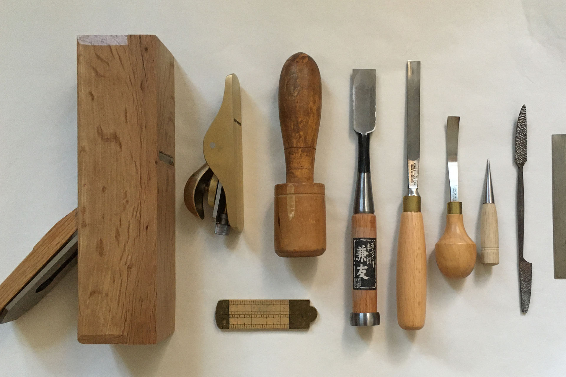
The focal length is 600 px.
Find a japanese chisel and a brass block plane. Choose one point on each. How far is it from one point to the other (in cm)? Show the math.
Japanese chisel: pixel (363, 204), depth ≈ 51.3 cm
Brass block plane: pixel (221, 167), depth ≈ 50.5 cm
Difference in the image plane ≈ 12.4 cm
Depth difference = 51.3 - 50.5 = 0.8 cm
Total distance = sqrt(difference in the image plane^2 + depth difference^2) = sqrt(12.4^2 + 0.8^2) = 12.4 cm
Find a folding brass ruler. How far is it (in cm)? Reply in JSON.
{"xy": [264, 314], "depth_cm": 52.6}
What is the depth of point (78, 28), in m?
0.538
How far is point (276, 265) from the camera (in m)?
0.532
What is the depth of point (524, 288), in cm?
52.6
